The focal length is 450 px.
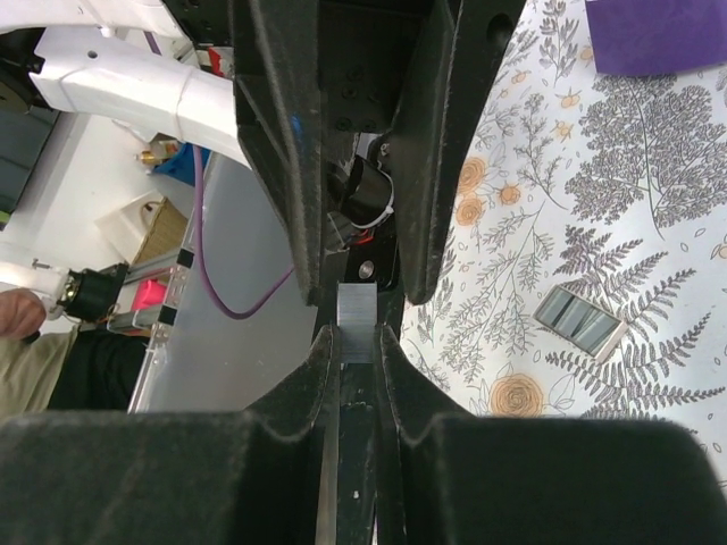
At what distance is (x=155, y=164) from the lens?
2189 mm

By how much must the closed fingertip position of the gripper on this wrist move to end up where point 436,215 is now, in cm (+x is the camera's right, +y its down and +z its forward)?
(2.2, -3.7, -2.1)

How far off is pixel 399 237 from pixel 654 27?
281 mm

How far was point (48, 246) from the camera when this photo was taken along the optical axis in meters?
1.928

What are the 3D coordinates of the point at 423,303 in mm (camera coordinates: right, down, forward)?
(18, 8, 138)

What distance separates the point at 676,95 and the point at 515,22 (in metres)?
0.277

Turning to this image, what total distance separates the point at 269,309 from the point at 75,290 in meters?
0.601

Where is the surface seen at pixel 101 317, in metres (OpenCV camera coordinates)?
(-0.570, 0.087, 0.962)

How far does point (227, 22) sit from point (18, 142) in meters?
2.146

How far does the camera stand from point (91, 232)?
204.2 cm

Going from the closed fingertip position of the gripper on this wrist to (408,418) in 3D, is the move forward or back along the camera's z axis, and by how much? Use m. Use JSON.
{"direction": "back", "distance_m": 0.076}

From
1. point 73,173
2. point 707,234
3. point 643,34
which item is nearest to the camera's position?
point 707,234

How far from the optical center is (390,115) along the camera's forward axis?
0.564 ft

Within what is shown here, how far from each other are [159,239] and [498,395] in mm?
1996

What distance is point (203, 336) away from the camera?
677mm

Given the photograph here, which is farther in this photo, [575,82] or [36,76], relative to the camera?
[575,82]

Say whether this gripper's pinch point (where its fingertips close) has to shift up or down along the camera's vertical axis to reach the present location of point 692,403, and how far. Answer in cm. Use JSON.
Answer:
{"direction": "down", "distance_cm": 5.2}

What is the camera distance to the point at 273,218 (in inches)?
25.85

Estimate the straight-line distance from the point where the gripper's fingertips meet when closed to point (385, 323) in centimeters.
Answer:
28.9

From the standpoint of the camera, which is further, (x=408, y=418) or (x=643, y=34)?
(x=643, y=34)

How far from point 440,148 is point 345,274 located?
36.7cm

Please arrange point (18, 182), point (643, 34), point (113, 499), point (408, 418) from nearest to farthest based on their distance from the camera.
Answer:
point (113, 499), point (408, 418), point (643, 34), point (18, 182)

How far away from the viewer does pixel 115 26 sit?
0.895ft

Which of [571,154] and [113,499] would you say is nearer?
[113,499]

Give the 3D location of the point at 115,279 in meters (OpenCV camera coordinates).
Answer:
(-0.550, 0.005, 0.981)

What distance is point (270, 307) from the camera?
0.579 meters

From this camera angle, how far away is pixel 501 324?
34.7 centimetres
